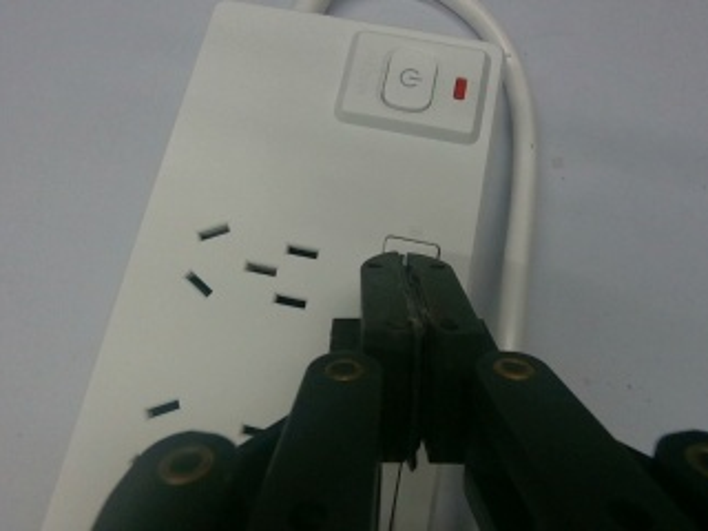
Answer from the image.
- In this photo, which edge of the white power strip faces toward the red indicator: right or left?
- Right.
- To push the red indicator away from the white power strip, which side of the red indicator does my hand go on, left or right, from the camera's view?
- Left.
